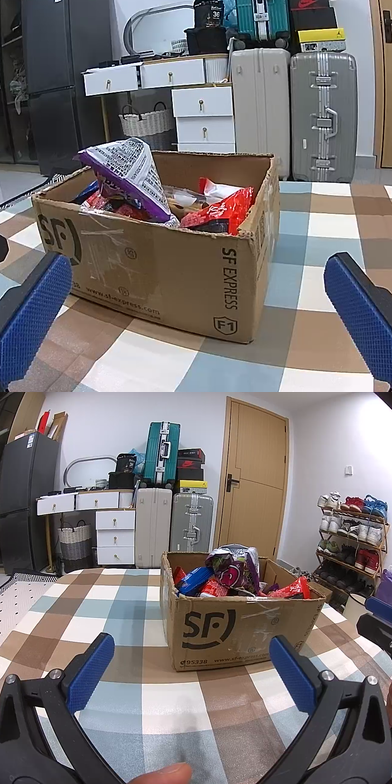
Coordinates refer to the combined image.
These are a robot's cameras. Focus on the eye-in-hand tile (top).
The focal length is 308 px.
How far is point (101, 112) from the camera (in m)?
2.122
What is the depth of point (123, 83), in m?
1.850
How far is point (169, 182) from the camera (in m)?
0.368
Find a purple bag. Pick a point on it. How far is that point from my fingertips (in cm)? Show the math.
Where the fingertips would meet: at (201, 255), depth ~ 12.9 cm
Purple bag: at (134, 175), depth ~ 24.4 cm
Forward = object depth - fingertip depth = 24.4 - 12.9 = 11.5 cm
Right of the fingertips ~ -5.3 cm
Down from the fingertips ~ -3.3 cm
Total distance = sqrt(forward**2 + right**2 + down**2) = sqrt(11.5**2 + (-5.3)**2 + (-3.3)**2) = 13.1 cm
